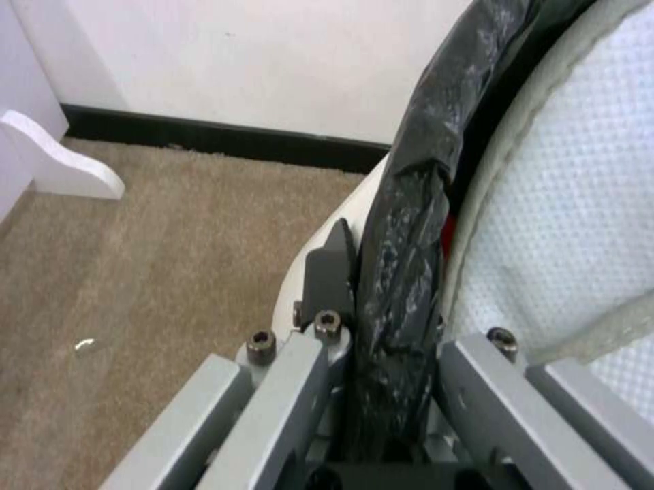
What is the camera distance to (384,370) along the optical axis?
0.087m

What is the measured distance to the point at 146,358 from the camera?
40.5 cm

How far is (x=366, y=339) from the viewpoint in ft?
0.294

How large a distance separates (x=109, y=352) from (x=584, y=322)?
469 millimetres

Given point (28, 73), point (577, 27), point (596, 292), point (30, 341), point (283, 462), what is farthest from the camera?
point (28, 73)

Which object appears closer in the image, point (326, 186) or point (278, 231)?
point (278, 231)

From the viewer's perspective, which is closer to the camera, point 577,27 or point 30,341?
point 577,27

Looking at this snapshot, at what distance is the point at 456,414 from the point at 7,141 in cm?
63.7

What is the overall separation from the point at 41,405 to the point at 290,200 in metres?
0.372

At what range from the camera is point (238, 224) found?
519 mm

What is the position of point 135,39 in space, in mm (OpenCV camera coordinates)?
(-289, -231, 490)

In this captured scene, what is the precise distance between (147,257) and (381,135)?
0.393 meters

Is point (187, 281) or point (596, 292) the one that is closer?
point (596, 292)

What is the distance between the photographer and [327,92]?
1.718ft

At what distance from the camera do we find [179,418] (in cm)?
7.1

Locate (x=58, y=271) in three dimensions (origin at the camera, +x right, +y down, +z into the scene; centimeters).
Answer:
(-37.4, 2.7, 45.3)

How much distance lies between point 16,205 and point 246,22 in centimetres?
40.6

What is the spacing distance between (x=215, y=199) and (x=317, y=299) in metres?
0.478

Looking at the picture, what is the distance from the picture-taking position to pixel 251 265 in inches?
19.08

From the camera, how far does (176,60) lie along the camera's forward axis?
506mm

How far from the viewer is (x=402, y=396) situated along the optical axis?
0.284 feet

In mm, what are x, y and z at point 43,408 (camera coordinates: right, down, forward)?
(-322, 138, 369)

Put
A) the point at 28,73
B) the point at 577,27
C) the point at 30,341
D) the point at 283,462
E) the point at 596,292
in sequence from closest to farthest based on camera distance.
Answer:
the point at 283,462, the point at 577,27, the point at 596,292, the point at 30,341, the point at 28,73
